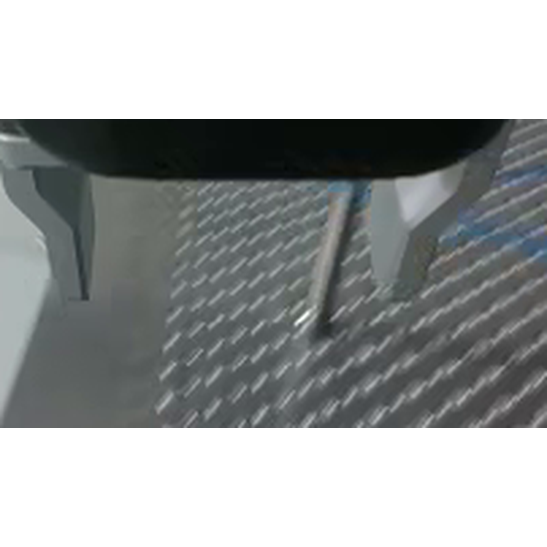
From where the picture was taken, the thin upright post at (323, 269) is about 38.5 centimetres away.
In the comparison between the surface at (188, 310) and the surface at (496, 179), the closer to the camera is the surface at (188, 310).
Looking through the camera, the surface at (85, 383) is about 34.3 centimetres away.
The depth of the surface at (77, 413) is 32.9 centimetres.
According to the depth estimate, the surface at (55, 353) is 35.5 centimetres from the camera.
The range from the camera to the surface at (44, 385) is 33.7 centimetres.
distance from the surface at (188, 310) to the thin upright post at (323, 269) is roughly 6.8 centimetres
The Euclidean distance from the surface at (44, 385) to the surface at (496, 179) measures 35.6 centimetres.
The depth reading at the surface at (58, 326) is 37.0 centimetres.
